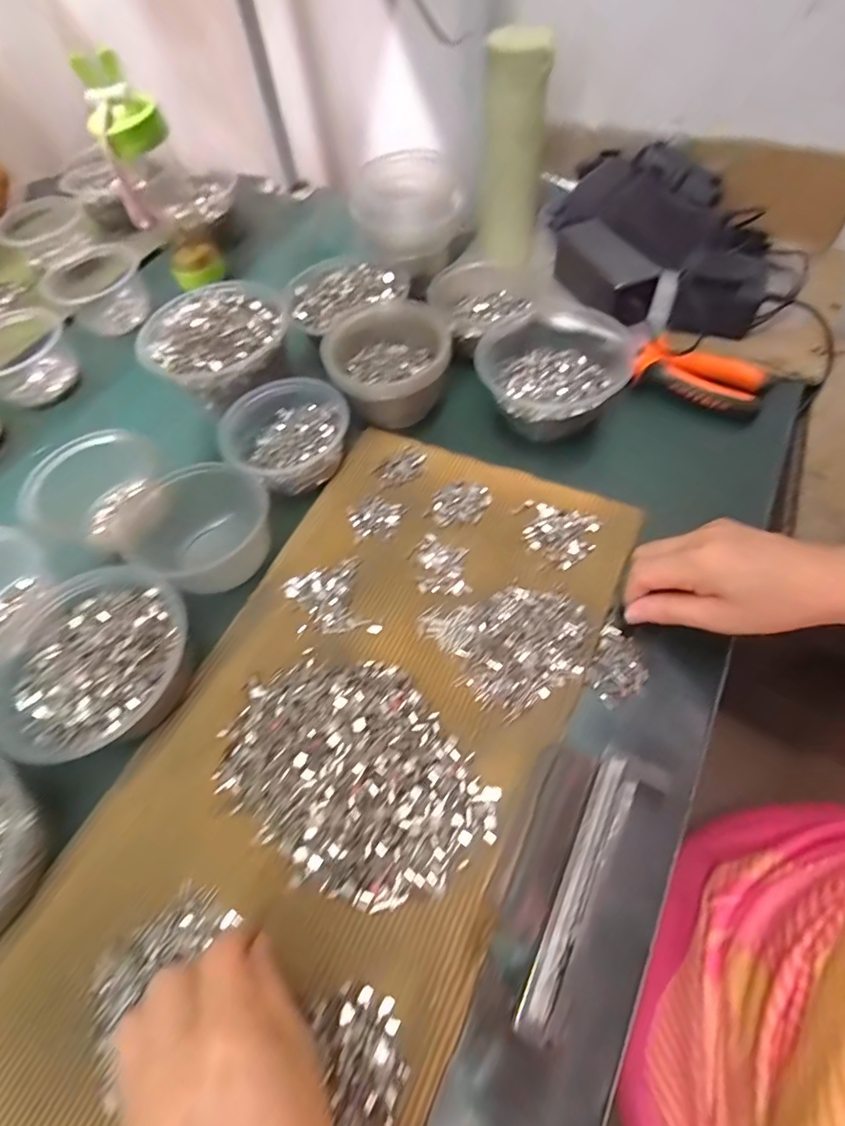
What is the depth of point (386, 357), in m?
0.445
